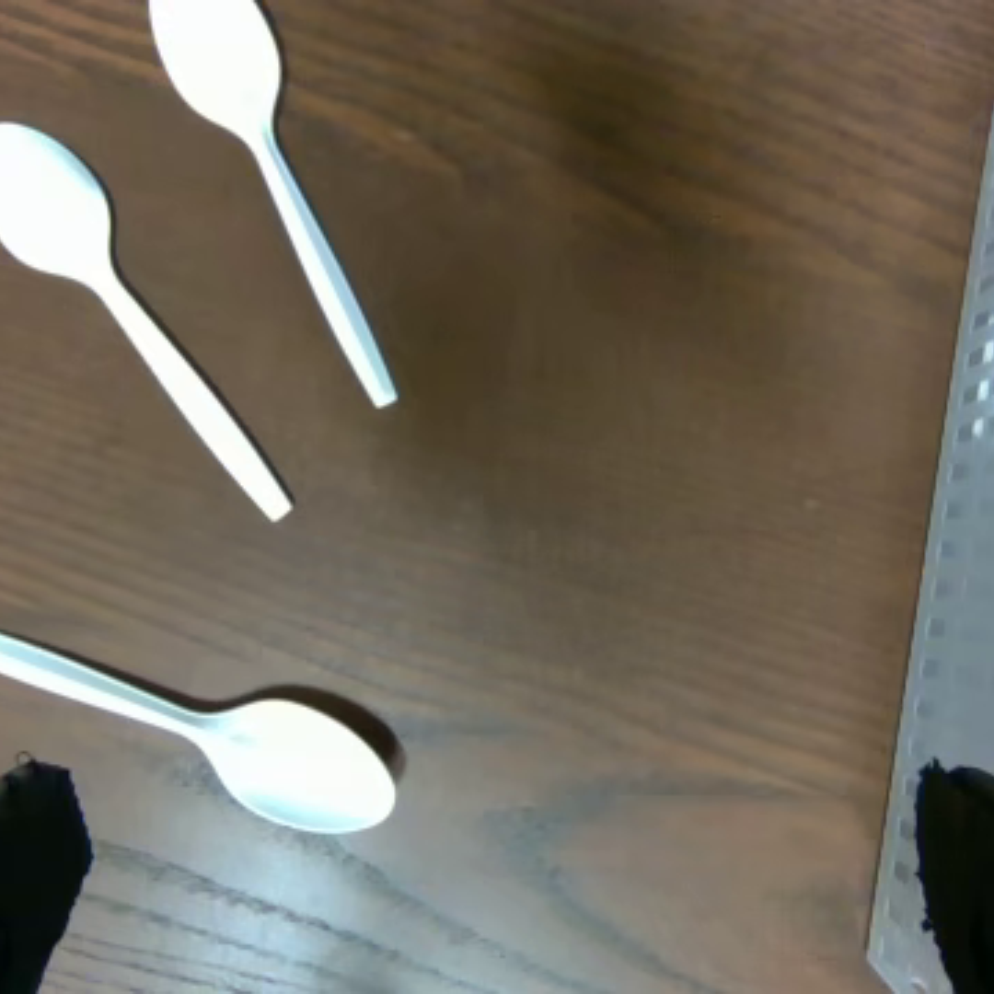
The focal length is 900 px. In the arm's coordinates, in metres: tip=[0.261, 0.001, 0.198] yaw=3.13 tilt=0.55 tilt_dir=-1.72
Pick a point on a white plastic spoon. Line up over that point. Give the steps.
White plastic spoon: pixel (45, 205)
Spot straight below the gripper: (434, 655)
Offset right in the picture ≈ -0.133 m
Offset up in the picture ≈ 0.149 m
Picture right, in the arm's axes = (cos(yaw), sin(yaw)) = (cos(3.13), sin(3.13)) = (-1.000, 0.012)
Picture up, in the arm's axes = (-sin(yaw), cos(yaw)) = (-0.012, -1.000)
Move = offset right * picture right + offset up * picture up = -0.133 * (-1.000, 0.012) + 0.149 * (-0.012, -1.000) = (0.131, -0.151) m
Target = tip + move = (0.261, 0.001) + (0.131, -0.151) = (0.392, -0.150) m
Distance to move = sqrt(0.131^2 + (-0.151)^2) = 0.200 m
Lined up to begin with (within 0.02 m)? 0.200 >= 0.02, so no
